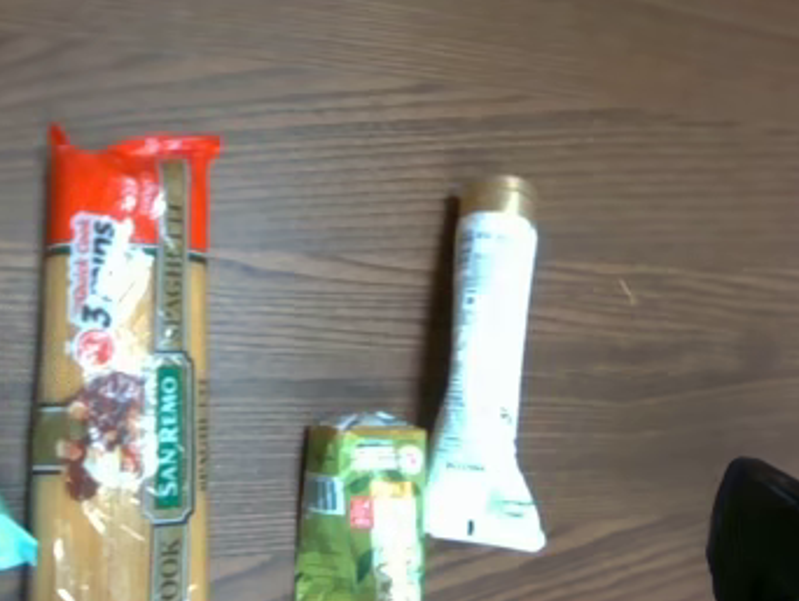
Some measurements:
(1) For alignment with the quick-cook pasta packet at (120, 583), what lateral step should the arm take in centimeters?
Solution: left by 8 centimeters
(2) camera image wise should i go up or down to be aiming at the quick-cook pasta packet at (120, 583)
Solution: down
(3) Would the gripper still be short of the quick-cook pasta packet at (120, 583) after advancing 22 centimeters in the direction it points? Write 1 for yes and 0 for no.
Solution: 0
